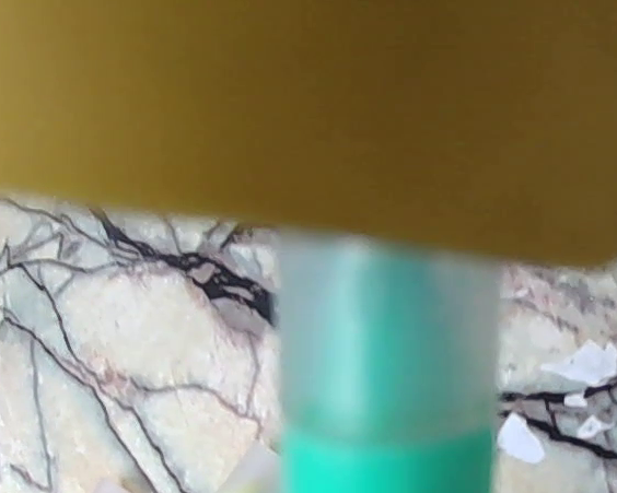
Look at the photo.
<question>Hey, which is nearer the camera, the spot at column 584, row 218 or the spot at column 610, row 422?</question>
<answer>The spot at column 584, row 218</answer>
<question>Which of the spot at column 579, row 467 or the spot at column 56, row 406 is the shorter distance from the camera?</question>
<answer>The spot at column 579, row 467</answer>
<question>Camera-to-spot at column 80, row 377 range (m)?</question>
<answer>~0.259 m</answer>
